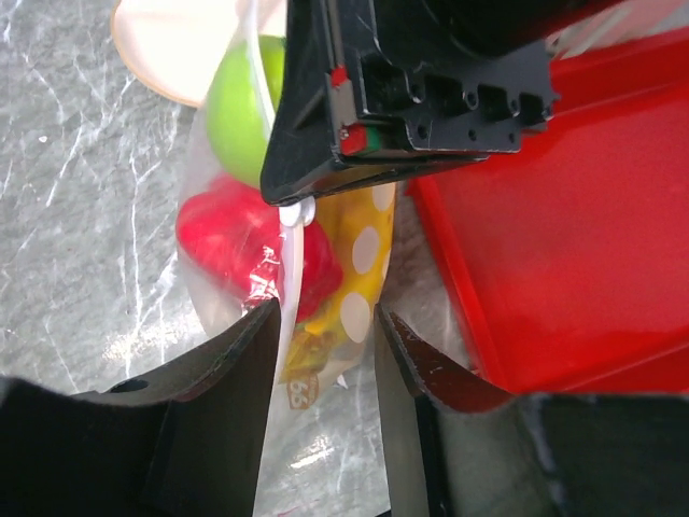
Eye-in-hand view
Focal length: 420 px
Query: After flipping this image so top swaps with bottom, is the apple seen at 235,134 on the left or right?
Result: Left
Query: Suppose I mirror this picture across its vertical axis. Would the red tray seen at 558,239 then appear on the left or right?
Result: Left
